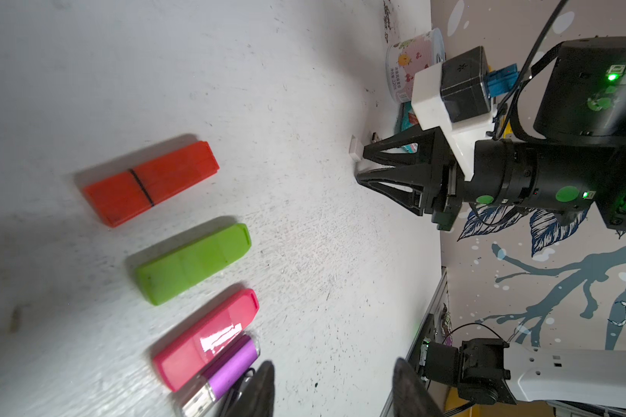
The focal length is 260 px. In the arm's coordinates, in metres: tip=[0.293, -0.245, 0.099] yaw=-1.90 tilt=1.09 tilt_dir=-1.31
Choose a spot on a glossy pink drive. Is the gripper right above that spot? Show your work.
Glossy pink drive: pixel (208, 339)
Going straight down, the gripper lands at: (211, 331)
Offset right in the image ≈ -0.002 m
Offset up in the image ≈ -0.004 m
Image right, in the arm's axes = (cos(yaw), sin(yaw)) = (cos(-1.90), sin(-1.90)) = (-0.323, -0.946)
Image up, in the arm's axes = (-sin(yaw), cos(yaw)) = (0.946, -0.323)
Move = offset right × image right + offset up × image up = -0.002 × (-0.323, -0.946) + (-0.004) × (0.946, -0.323) = (-0.003, 0.003) m
Goal = tip + move = (0.293, -0.245) + (-0.003, 0.003) = (0.290, -0.242) m
Distance to move = √((-0.003)² + 0.003²) = 0.004 m
Lined up (within 0.02 m)? 0.004 < 0.02, so yes
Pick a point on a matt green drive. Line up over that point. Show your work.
Matt green drive: pixel (193, 264)
Going straight down, the gripper lands at: (211, 331)
Offset right in the image ≈ -0.012 m
Offset up in the image ≈ 0.034 m
Image right, in the arm's axes = (cos(yaw), sin(yaw)) = (cos(-1.90), sin(-1.90)) = (-0.323, -0.946)
Image up, in the arm's axes = (-sin(yaw), cos(yaw)) = (0.946, -0.323)
Move = offset right × image right + offset up × image up = -0.012 × (-0.323, -0.946) + 0.034 × (0.946, -0.323) = (0.036, 0.000) m
Goal = tip + move = (0.293, -0.245) + (0.036, 0.000) = (0.329, -0.245) m
Distance to move = √(0.036² + 0.000²) = 0.036 m
Lined up to begin with (within 0.02 m)? 0.036 ≥ 0.02, so no
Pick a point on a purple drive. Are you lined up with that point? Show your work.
Purple drive: pixel (231, 363)
Going straight down, the gripper lands at: (211, 331)
Offset right in the image ≈ 0.013 m
Offset up in the image ≈ -0.021 m
Image right, in the arm's axes = (cos(yaw), sin(yaw)) = (cos(-1.90), sin(-1.90)) = (-0.323, -0.946)
Image up, in the arm's axes = (-sin(yaw), cos(yaw)) = (0.946, -0.323)
Move = offset right × image right + offset up × image up = 0.013 × (-0.323, -0.946) + (-0.021) × (0.946, -0.323) = (-0.024, -0.006) m
Goal = tip + move = (0.293, -0.245) + (-0.024, -0.006) = (0.269, -0.251) m
Distance to move = √((-0.024)² + (-0.006)²) = 0.025 m
Lined up (within 0.02 m)? 0.025 ≥ 0.02, so no
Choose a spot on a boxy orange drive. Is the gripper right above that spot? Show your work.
Boxy orange drive: pixel (151, 183)
Going straight down, the gripper lands at: (211, 331)
Offset right in the image ≈ -0.032 m
Offset up in the image ≈ 0.068 m
Image right, in the arm's axes = (cos(yaw), sin(yaw)) = (cos(-1.90), sin(-1.90)) = (-0.323, -0.946)
Image up, in the arm's axes = (-sin(yaw), cos(yaw)) = (0.946, -0.323)
Move = offset right × image right + offset up × image up = -0.032 × (-0.323, -0.946) + 0.068 × (0.946, -0.323) = (0.075, 0.008) m
Goal = tip + move = (0.293, -0.245) + (0.075, 0.008) = (0.368, -0.237) m
Distance to move = √(0.075² + 0.008²) = 0.075 m
Lined up (within 0.02 m)? 0.075 ≥ 0.02, so no
